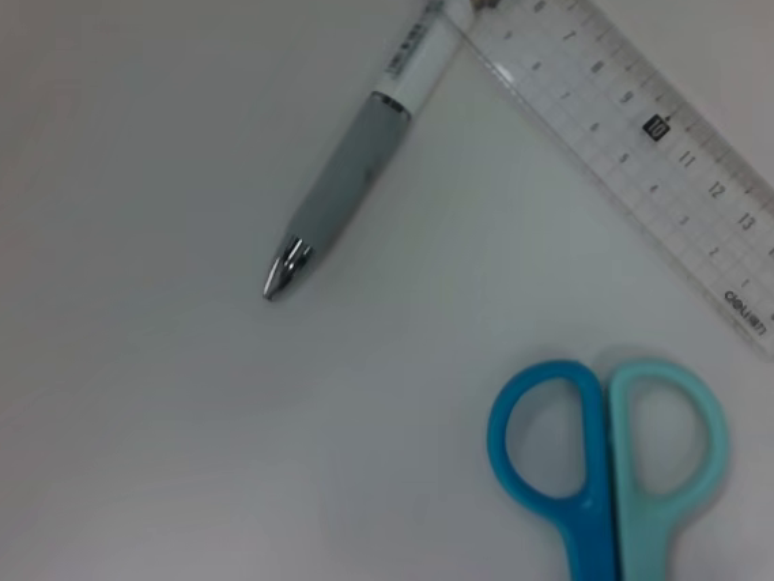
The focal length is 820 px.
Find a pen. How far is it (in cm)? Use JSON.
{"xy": [363, 166], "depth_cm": 19.5}
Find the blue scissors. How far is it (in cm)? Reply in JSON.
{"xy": [608, 452], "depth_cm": 18.6}
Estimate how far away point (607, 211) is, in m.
0.196
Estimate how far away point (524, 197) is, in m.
0.198
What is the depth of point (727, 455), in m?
0.187
